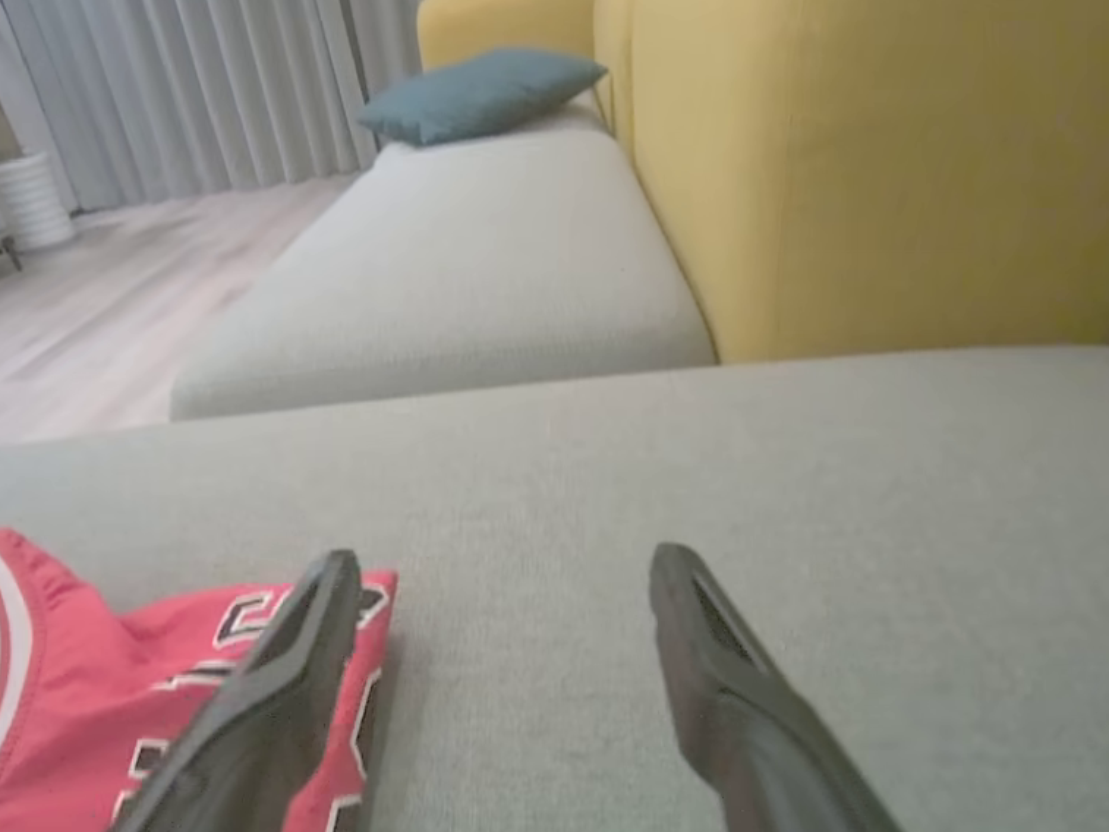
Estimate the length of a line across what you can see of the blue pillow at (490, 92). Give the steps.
True size ≈ 52.3 cm
Edges: (376, 131), (590, 60)
Apparent size = √((590 − 376)² + (131 − 60)²) = 225 px
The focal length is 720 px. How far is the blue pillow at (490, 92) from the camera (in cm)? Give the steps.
Distance = focal length × true size ÷ apparent size = 720 × 52.3 ÷ 225 = 167.4 cm
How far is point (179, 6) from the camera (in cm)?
323.0
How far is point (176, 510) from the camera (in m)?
0.42
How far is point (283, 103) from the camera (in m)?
3.44
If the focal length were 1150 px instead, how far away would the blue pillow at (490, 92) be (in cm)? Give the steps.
Distance = focal length × true size ÷ apparent size = 1150 × 52.3 ÷ 225 = 267.3 cm
